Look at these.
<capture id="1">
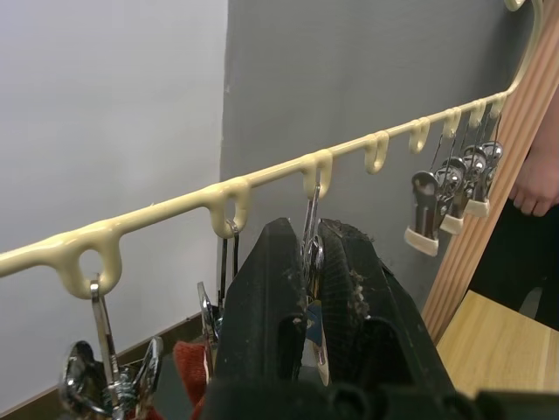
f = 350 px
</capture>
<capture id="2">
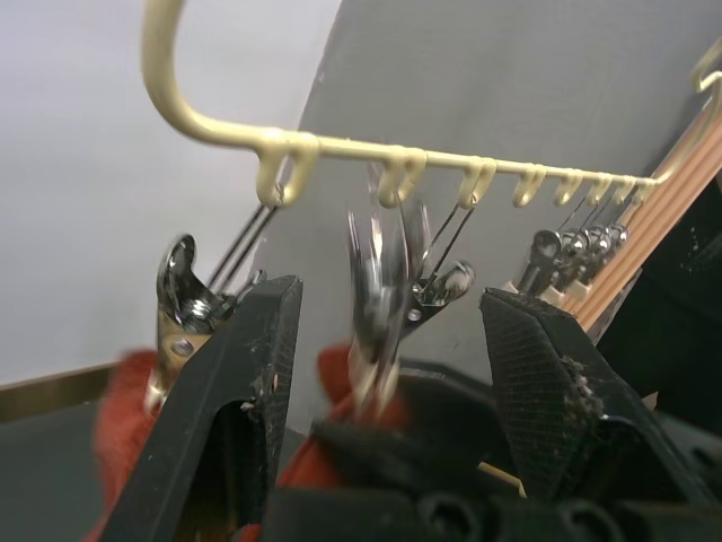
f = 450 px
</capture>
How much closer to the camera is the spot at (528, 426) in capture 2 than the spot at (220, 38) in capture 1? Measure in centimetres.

77.3

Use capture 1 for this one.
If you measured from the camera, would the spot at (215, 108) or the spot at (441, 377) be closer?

spot at (441, 377)

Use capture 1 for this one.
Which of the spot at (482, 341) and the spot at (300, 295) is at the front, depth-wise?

spot at (300, 295)

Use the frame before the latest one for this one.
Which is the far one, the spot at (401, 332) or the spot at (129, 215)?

spot at (129, 215)

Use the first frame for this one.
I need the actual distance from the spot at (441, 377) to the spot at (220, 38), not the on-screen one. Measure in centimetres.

93.1

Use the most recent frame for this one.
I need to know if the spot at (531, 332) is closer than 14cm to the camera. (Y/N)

Y.

